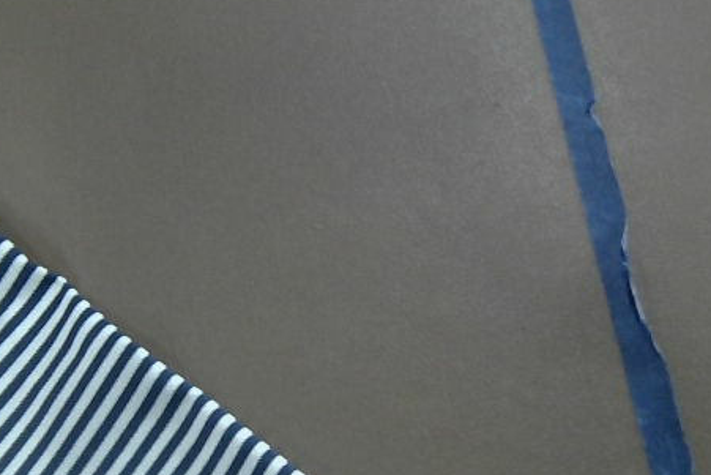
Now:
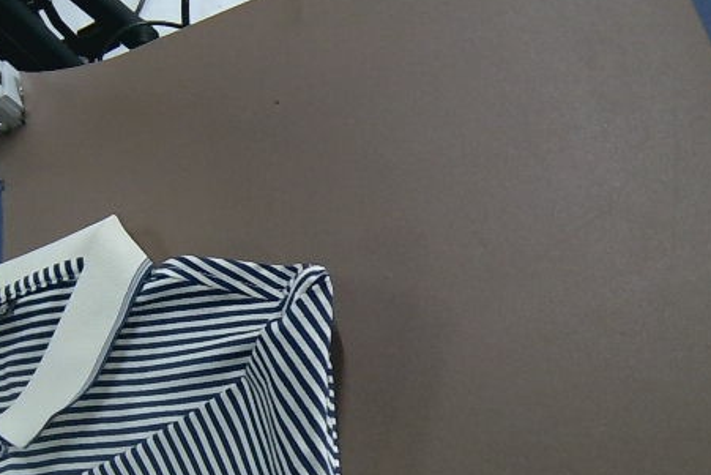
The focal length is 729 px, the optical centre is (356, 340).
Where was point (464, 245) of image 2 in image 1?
[121, 141]
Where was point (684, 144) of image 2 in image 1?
[438, 5]
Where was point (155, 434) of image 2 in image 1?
out of view
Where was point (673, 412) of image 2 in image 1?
[367, 415]
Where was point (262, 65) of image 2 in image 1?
out of view
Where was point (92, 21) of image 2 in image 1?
out of view
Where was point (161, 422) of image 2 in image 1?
out of view
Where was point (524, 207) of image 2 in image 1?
[208, 89]
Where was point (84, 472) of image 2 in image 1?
out of view
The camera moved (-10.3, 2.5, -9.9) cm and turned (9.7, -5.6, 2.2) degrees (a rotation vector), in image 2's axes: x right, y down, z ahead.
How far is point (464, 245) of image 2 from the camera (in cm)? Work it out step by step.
Same point in image 1: (121, 141)
Lens distortion: small
Corrected for the turn = (121, 141) rotated by (-9.7, 5.6, -2.2) degrees = (199, 280)
Shift in x = 199 - 464 = -265 px
Pixels from centre = 199 - 356 = -157 px
Depth = (focal length × move right - pixels from centre × move ahead) / shift = (729 × (-10.3) - (-157) × (-9.9)) / (-265) = (-7508.7 - 1554.3) / (-265) = -9063 / (-265) = 34.2 cm
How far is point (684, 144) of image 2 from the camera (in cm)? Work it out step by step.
Same point in image 1: (438, 5)
Lens distortion: small
Corrected for the turn = (438, 5) rotated by (-9.7, 5.6, -2.2) degrees = (494, 137)
Shift in x = 494 - 684 = -190 px
Pixels from centre = 494 - 356 = 138 px
Depth = (focal length × move right - pixels from centre × move ahead) / shift = (729 × (-10.3) - 138 × (-9.9)) / (-190) = (-7508.7 - (-1366.2)) / (-190) = -6142.5 / (-190) = 32.3 cm
